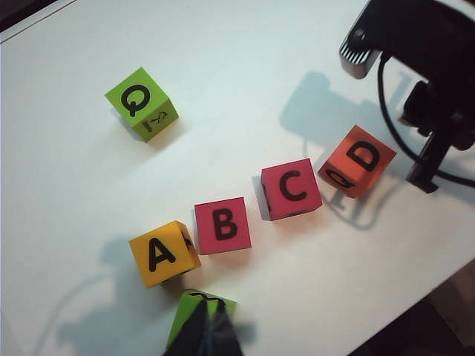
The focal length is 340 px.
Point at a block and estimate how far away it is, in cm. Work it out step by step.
Location: (144, 105)
Endpoints: (124, 81), (163, 128)
Apparent size = √((163 - 124)² + (128 - 81)²) = 61 px
True size ≈ 6.7 cm
Depth = focal length · true size / apparent size = 340 · 6.7 / 61 = 37.3 cm
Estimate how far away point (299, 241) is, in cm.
37.7
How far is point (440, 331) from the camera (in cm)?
92.1
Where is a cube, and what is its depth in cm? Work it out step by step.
Location: (360, 159)
Endpoints: (338, 188), (375, 138)
Apparent size = √((375 - 338)² + (188 - 138)²) = 62 px
True size ≈ 6.7 cm
Depth = focal length · true size / apparent size = 340 · 6.7 / 62 = 36.7 cm
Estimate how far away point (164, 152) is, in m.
0.41
